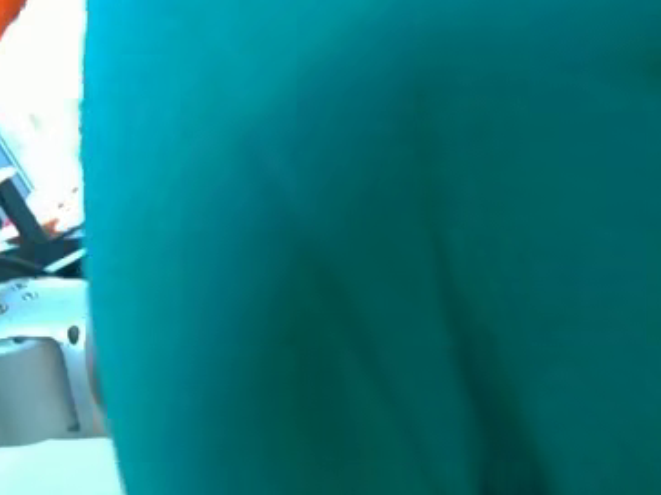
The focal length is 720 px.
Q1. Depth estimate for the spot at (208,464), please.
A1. 5.0 cm

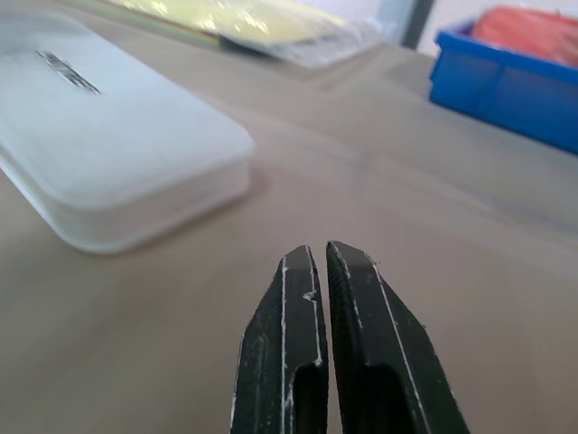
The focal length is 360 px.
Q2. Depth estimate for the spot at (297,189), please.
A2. 17.9 cm

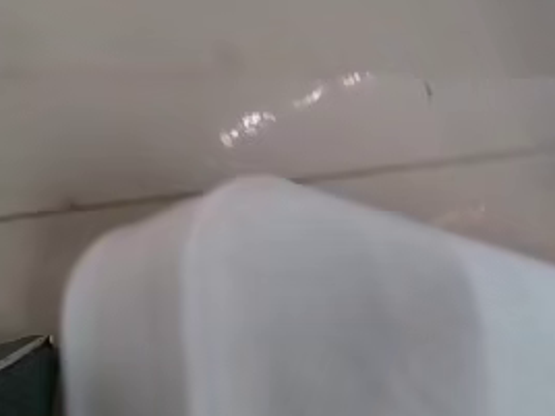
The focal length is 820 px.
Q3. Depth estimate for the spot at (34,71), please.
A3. 11.3 cm

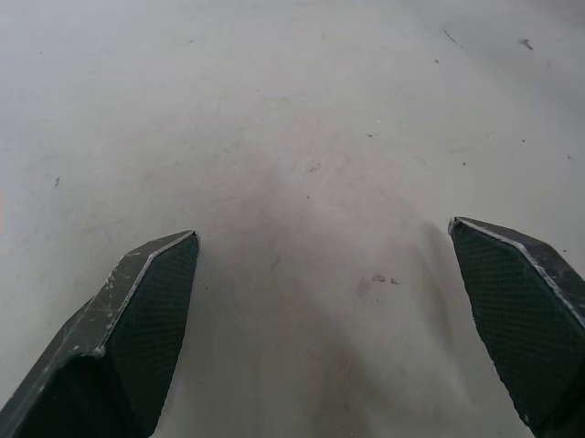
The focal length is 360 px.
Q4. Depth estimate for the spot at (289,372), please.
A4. 9.0 cm

